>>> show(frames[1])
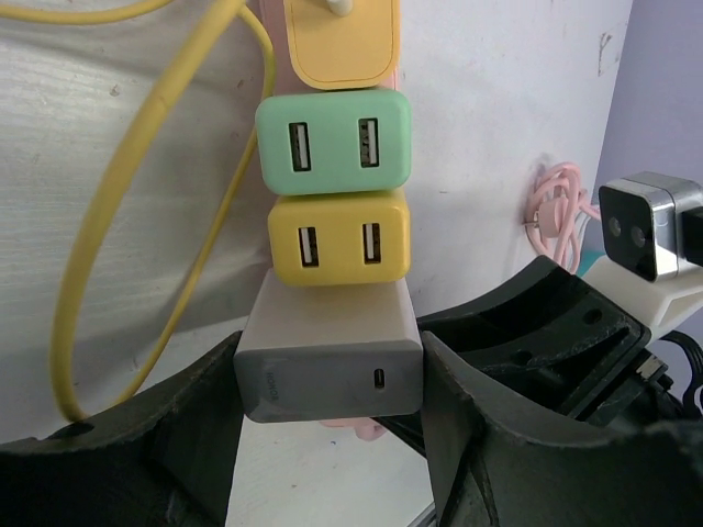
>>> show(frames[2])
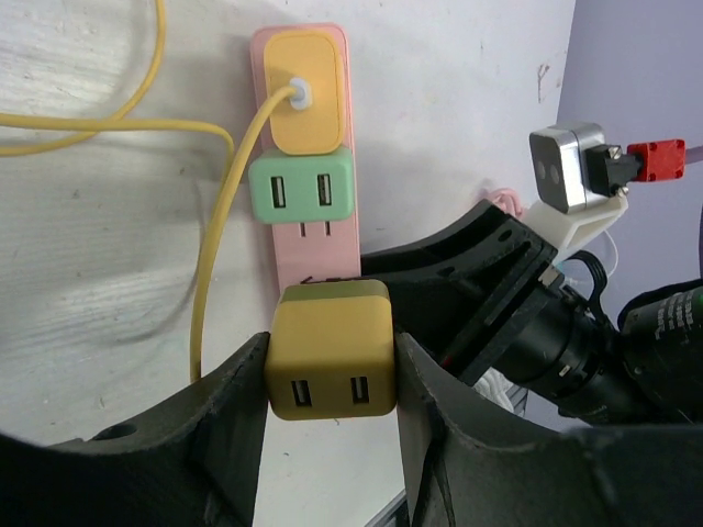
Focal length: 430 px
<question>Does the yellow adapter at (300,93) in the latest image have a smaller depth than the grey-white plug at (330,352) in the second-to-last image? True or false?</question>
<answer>False</answer>
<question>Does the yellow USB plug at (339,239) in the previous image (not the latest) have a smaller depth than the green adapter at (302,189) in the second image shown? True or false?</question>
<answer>True</answer>
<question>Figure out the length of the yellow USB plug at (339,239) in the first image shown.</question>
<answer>39 mm</answer>
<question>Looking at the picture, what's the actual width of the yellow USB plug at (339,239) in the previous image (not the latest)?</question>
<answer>26 mm</answer>
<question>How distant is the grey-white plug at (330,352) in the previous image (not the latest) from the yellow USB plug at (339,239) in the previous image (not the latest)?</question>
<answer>31 mm</answer>
